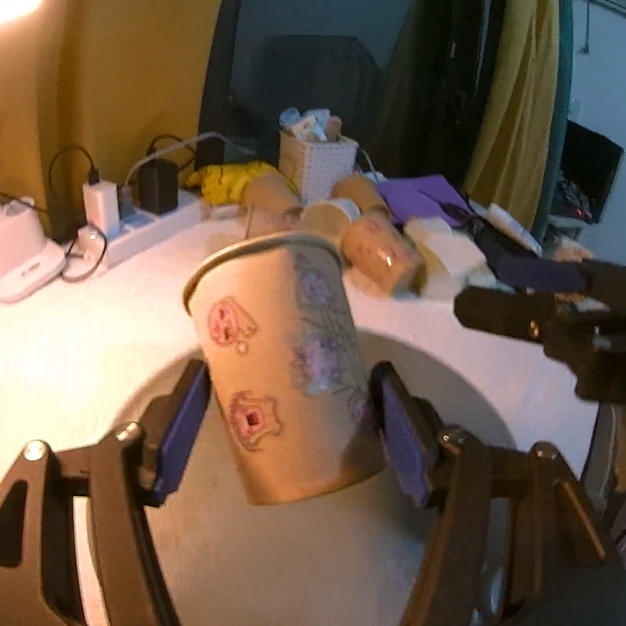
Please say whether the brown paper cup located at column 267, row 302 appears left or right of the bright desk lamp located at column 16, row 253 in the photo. right
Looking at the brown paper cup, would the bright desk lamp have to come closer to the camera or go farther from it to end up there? closer
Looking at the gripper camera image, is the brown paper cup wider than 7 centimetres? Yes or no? no
